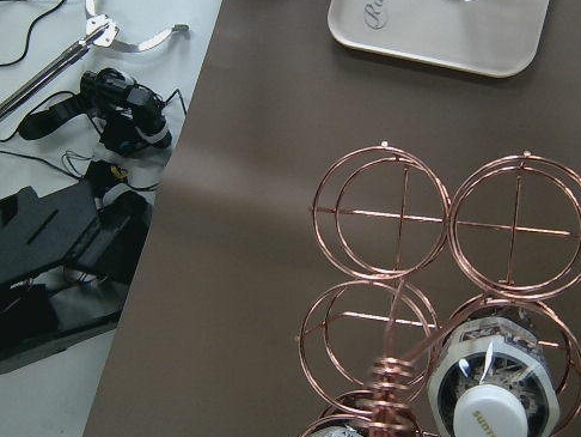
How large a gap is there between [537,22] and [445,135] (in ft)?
0.479

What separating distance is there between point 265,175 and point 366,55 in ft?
0.556

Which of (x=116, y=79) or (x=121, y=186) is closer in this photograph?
(x=116, y=79)

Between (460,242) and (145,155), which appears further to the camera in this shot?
(145,155)

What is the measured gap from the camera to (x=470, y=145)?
561 millimetres

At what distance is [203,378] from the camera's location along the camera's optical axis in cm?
61.9

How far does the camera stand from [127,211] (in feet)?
2.335

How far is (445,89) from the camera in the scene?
0.572 meters

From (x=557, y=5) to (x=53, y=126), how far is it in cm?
64.8

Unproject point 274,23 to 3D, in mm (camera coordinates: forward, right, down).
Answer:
(629, -18, -220)

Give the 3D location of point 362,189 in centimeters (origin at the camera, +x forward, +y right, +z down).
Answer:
(58.8, 7.7, -3.1)

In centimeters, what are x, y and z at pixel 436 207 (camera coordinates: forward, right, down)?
(56.6, 15.1, -1.1)

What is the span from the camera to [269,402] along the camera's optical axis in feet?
1.961

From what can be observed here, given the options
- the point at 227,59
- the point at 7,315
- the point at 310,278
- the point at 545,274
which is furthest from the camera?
the point at 7,315

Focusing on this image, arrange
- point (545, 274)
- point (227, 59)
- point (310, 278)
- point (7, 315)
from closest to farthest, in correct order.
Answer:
1. point (545, 274)
2. point (310, 278)
3. point (227, 59)
4. point (7, 315)

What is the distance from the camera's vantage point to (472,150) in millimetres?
560

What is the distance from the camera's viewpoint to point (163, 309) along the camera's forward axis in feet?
2.092

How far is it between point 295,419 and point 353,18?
43.4 centimetres

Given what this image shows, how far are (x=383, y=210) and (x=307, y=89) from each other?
0.518 feet

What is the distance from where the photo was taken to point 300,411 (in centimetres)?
58.8

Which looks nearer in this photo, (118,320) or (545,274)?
(545,274)

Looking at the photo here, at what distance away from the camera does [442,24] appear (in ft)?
1.889

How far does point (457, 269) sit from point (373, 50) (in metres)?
0.248
